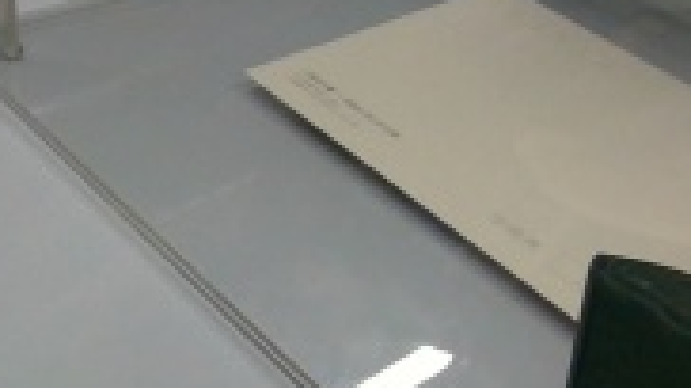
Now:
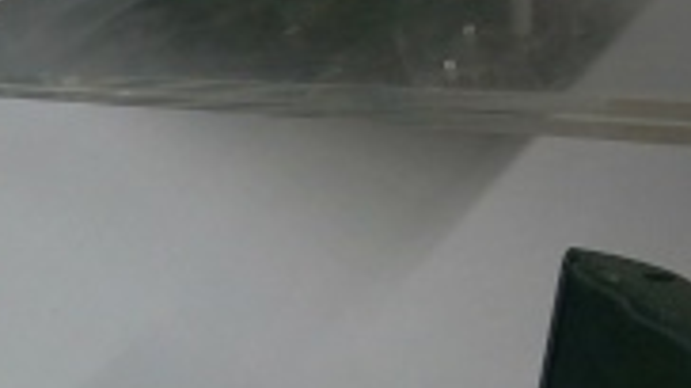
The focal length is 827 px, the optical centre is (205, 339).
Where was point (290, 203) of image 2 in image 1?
hidden
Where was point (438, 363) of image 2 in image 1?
out of view
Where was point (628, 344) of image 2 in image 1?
on the gripper
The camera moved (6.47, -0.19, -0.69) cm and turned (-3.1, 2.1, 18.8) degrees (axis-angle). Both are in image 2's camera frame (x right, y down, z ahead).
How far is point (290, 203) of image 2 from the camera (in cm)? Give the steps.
Match in image 1: hidden, so can't triangulate
Depth ≈ 20.9 cm
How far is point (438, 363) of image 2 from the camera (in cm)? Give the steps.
Match in image 1: out of view, so can't triangulate
Depth ≈ 17.1 cm
